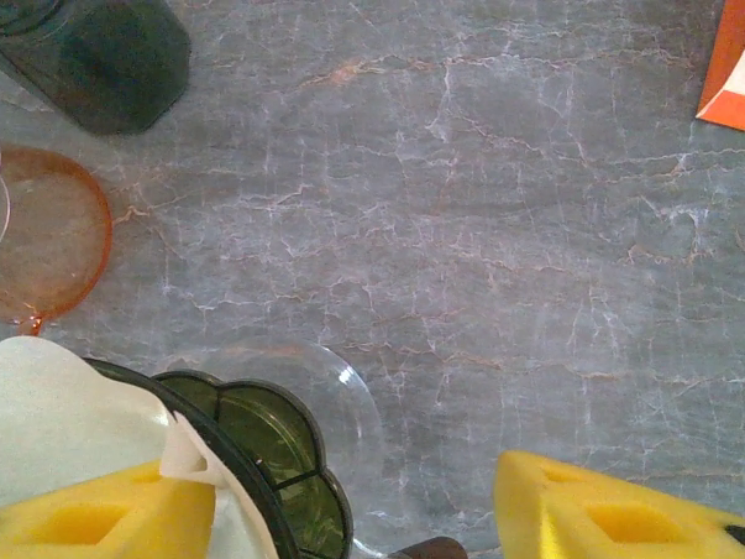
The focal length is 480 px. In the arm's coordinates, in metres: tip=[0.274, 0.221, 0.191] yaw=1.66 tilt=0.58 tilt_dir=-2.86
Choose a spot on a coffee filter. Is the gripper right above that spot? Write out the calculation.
Coffee filter: at (54, 421)
Spot straight below the gripper: (396, 393)
Offset right in the picture ~ -0.062 m
Offset up in the picture ~ 0.010 m, after correcting for the viewing angle (in raw pixels, the point is below the landing spot)
Picture right, in the arm's axes = (cos(yaw), sin(yaw)) = (cos(1.66), sin(1.66)) = (-0.089, 0.996)
Picture up, in the arm's axes = (-sin(yaw), cos(yaw)) = (-0.996, -0.089)
Move = offset right * picture right + offset up * picture up = -0.062 * (-0.089, 0.996) + 0.010 * (-0.996, -0.089) = (-0.004, -0.063) m
Goal = tip + move = (0.274, 0.221) + (-0.004, -0.063) = (0.270, 0.158) m
Distance to move = sqrt((-0.004)**2 + (-0.063)**2) = 0.063 m
Lined up (within 0.02 m)? 0.063 >= 0.02, so no
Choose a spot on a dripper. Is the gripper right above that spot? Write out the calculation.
Dripper: at (263, 433)
Spot straight below the gripper: (396, 393)
Offset right in the picture ~ -0.039 m
Offset up in the picture ~ -0.003 m
Picture right, in the arm's axes = (cos(yaw), sin(yaw)) = (cos(1.66), sin(1.66)) = (-0.089, 0.996)
Picture up, in the arm's axes = (-sin(yaw), cos(yaw)) = (-0.996, -0.089)
Move = offset right * picture right + offset up * picture up = -0.039 * (-0.089, 0.996) + (-0.003) * (-0.996, -0.089) = (0.006, -0.039) m
Goal = tip + move = (0.274, 0.221) + (0.006, -0.039) = (0.280, 0.182) m
Distance to move = sqrt(0.006**2 + (-0.039)**2) = 0.039 m
Lined up (within 0.02 m)? 0.039 >= 0.02, so no
